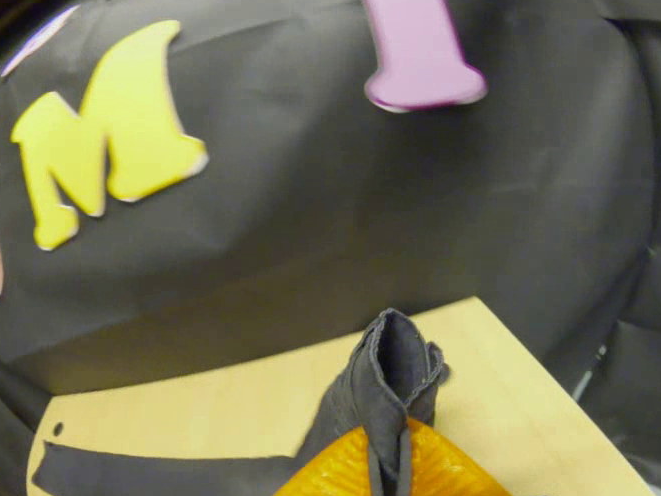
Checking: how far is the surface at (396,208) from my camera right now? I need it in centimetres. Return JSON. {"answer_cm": 44.7}
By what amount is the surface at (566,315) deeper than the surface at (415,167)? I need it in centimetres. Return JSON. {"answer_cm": 6.8}
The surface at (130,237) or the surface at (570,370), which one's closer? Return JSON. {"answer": "surface at (130,237)"}
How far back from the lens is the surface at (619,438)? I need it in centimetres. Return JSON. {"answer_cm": 47.4}
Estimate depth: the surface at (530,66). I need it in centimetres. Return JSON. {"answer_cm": 37.3}
